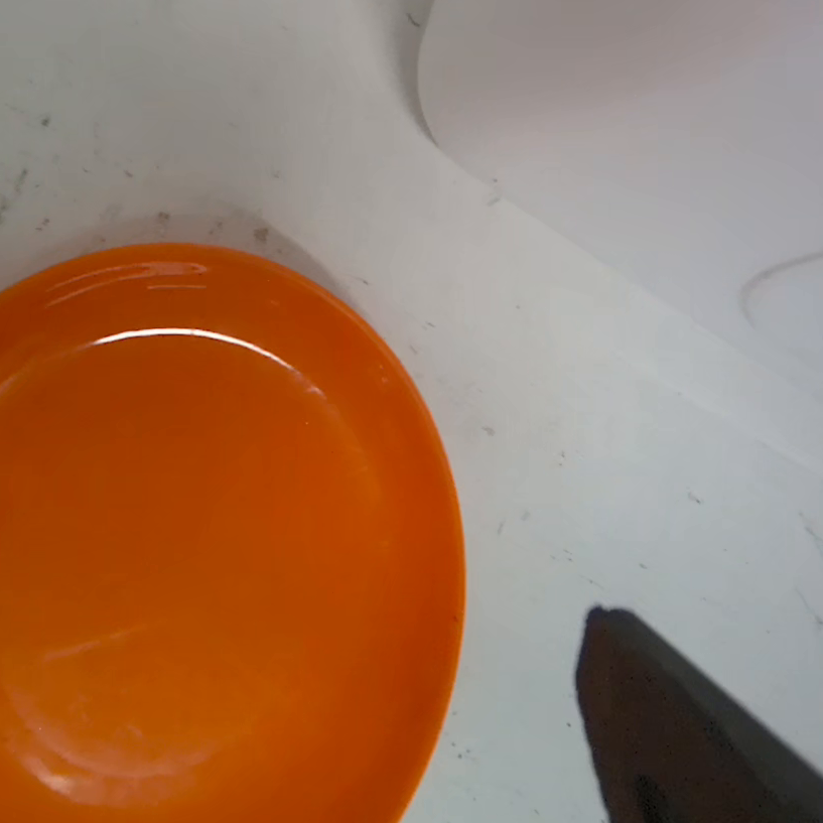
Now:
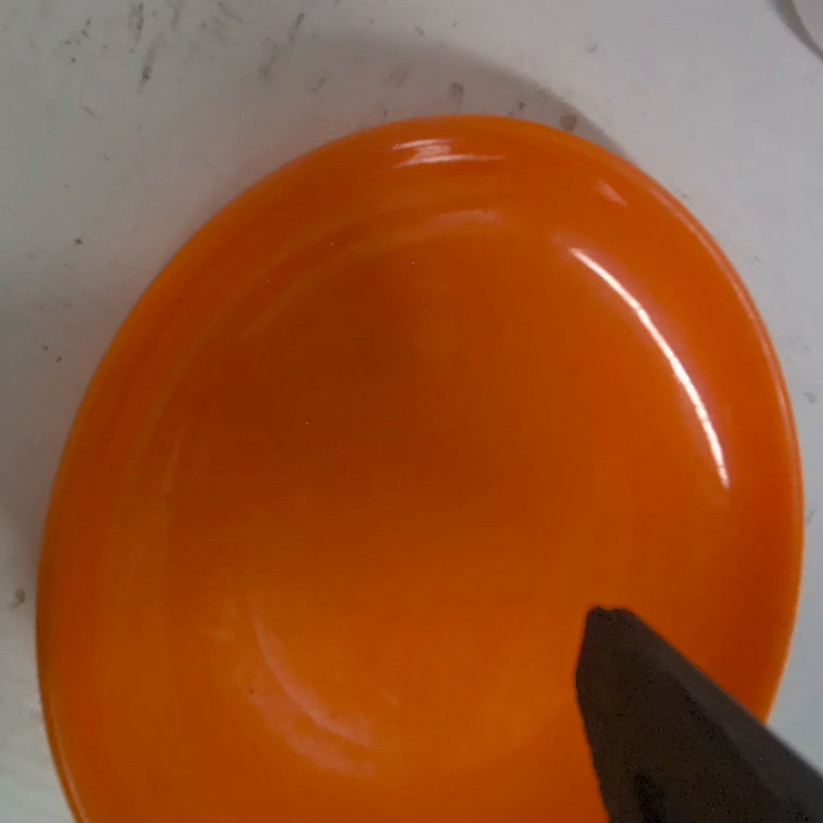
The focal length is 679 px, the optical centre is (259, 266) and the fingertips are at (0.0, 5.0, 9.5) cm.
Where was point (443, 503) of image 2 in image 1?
[172, 554]
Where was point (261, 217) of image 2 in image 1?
out of view
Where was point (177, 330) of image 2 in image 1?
out of view
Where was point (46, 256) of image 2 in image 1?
out of view
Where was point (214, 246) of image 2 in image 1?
out of view
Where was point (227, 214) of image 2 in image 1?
out of view
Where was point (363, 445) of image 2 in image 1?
[95, 514]
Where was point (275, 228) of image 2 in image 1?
out of view
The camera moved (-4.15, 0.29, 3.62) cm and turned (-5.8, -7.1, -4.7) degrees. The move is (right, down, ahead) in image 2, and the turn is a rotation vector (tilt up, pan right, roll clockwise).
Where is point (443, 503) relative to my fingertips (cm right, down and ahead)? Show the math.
In image 1: (172, 554)
Lens distortion: small
Without the rotation = (172, 554) rotated by (5.8, 7.1, 4.7) degrees = (239, 469)
Shift in x = 239 - 443 = -204 px
Pixels from centre = 239 - 259 = -20 px
Depth = (focal length * move right - pixels from centre * move ahead) / shift = (679 * (-4.15) - (-20) * 3.62) / (-204) = (-2817.85 - (-72.4)) / (-204) = -2745.45 / (-204) = 13.5 cm
Right of the camera ~ 3.7 cm
Down from the camera ~ 4.4 cm
Offset = (right, down, depth) - fingertips = (3.7, 4.4, 13.5) - (0.0, 5.0, 9.5) = (3.7, -0.6, 4.0) cm
Would the fingertips close on that exact spot? no
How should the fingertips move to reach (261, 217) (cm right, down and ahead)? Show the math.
In image 1: out of view, so can't triangulate
Estimated depth ~ 11.9 cm
Right of the camera = (x - centre x) * depth / focal length = (261 - 259) * 11.9 / 679 = 0.0 cm
Down from the camera = (y - centre y) * depth / focal length = (217 - 266) * 11.9 / 679 = -0.9 cm
Offset = (right, down, depth) - fingertips = (0.0, -0.9, 11.9) - (0.0, 5.0, 9.5) = (0.0, -5.9, 2.4) cm
Would the fingertips close on that exact spot? no
